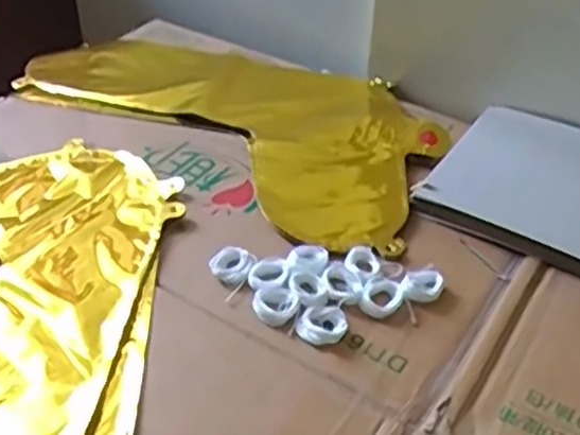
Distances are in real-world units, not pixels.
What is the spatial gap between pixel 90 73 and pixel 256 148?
220 mm

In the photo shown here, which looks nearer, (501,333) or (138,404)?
(138,404)

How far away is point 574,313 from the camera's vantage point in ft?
1.61

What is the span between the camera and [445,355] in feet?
1.50

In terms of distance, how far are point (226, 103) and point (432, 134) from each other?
0.607 ft

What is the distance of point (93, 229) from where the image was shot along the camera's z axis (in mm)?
529

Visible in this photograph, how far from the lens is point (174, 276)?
1.639ft

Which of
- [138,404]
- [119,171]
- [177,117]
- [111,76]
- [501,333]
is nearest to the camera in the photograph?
[138,404]

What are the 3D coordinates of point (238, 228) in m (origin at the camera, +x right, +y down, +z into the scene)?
(-0.039, 0.008, 0.545)

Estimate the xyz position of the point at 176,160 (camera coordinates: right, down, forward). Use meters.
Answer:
(-0.096, -0.048, 0.617)

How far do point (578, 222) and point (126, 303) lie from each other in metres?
0.33

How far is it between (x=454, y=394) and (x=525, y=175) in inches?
8.79

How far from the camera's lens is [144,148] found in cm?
63.0

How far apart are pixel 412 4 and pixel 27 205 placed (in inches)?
15.22

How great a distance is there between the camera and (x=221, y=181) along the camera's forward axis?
1.942ft

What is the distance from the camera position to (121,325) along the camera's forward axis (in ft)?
1.50

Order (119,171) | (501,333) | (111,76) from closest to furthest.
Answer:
(501,333) → (119,171) → (111,76)

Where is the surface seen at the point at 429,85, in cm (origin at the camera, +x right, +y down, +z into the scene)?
(13.6, -12.8, 71.9)

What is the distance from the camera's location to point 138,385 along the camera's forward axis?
426mm

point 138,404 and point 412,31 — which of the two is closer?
point 138,404

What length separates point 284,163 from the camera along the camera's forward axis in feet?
1.99

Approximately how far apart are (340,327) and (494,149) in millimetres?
237

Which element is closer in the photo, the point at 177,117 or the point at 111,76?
the point at 177,117
